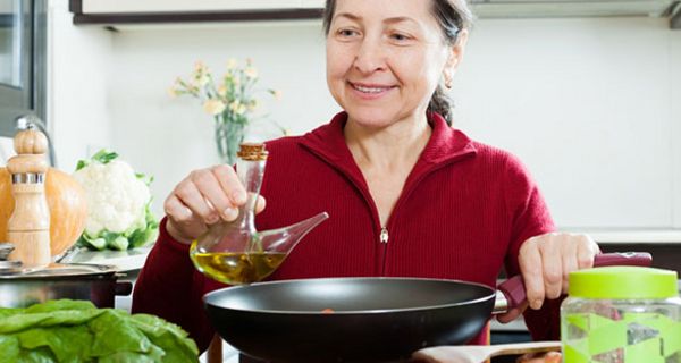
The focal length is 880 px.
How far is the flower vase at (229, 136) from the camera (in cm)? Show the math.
Endpoints: (230, 115), (230, 164)
Actual span ≈ 16.9 cm
Span in the image = 164 - 115 = 49 px
Distance = focal length × actual span / span in the image = 880 × 16.9 / 49 = 303.5 cm
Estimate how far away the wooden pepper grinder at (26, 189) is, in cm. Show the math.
Endpoints: (25, 129), (31, 268)
Actual span ≈ 17.4 cm
Span in the image = √((31 - 25)² + (268 - 129)²) = 139 px
Distance = focal length × actual span / span in the image = 880 × 17.4 / 139 = 110.2 cm
